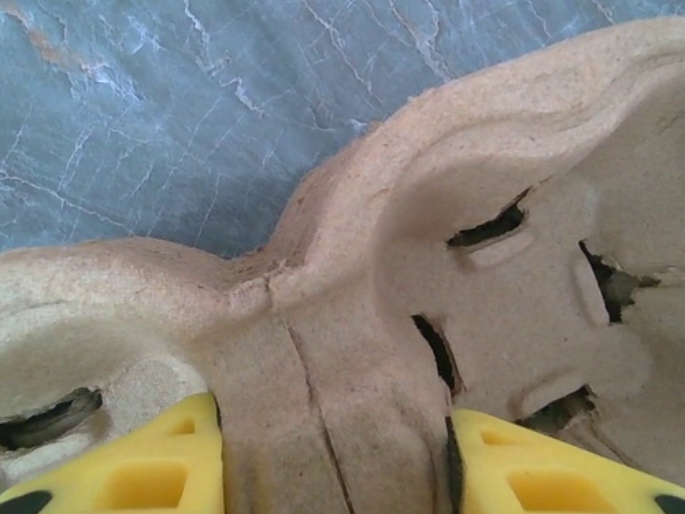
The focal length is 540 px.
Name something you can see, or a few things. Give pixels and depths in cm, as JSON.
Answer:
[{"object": "pulp cup carrier", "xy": [481, 184], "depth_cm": 9.4}]

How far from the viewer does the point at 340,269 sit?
0.07 meters

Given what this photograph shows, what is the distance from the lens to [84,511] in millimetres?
63

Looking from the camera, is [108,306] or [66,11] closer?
[108,306]

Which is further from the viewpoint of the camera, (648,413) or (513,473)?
(648,413)

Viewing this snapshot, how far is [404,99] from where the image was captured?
0.676ft

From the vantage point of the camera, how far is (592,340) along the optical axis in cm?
12.6

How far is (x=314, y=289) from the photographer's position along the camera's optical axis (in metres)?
0.08

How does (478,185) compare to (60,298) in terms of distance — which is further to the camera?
(478,185)

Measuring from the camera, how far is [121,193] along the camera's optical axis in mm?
190

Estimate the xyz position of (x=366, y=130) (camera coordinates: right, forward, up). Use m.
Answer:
(0.009, 0.204, 0.049)

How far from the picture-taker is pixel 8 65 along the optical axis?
179mm

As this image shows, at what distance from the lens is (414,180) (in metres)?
0.08

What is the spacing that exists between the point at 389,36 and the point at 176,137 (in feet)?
0.29

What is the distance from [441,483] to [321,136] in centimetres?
14.8

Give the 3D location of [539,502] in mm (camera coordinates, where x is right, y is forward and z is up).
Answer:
(26, 72, -33)
